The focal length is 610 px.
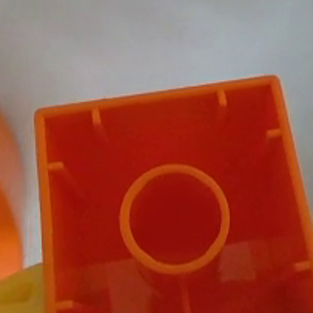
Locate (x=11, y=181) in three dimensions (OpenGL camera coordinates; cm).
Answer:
(-2.7, -0.4, -11.4)

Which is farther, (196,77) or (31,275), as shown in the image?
(196,77)

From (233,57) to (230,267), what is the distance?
0.066 m

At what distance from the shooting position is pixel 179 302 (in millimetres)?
77

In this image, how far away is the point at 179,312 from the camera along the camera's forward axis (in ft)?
0.250

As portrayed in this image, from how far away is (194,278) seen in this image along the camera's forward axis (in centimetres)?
7.6

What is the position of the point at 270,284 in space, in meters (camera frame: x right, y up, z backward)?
(0.014, -0.016, -0.079)

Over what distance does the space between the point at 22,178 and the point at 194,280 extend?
61 millimetres

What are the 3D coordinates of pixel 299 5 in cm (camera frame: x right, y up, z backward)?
(3.2, 3.4, -13.2)

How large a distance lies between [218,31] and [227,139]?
0.058 m

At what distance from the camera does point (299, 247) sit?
7.1cm

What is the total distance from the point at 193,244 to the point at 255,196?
11 millimetres

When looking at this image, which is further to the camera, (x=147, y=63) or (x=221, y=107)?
(x=147, y=63)

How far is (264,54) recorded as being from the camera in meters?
0.135

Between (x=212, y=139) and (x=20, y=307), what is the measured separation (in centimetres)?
3.2

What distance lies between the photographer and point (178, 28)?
0.428ft

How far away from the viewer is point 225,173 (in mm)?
83

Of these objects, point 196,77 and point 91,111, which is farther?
point 196,77

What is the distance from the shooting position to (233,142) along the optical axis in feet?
0.265

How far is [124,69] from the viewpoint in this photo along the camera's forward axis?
0.132m

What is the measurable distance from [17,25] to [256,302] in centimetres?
7.8
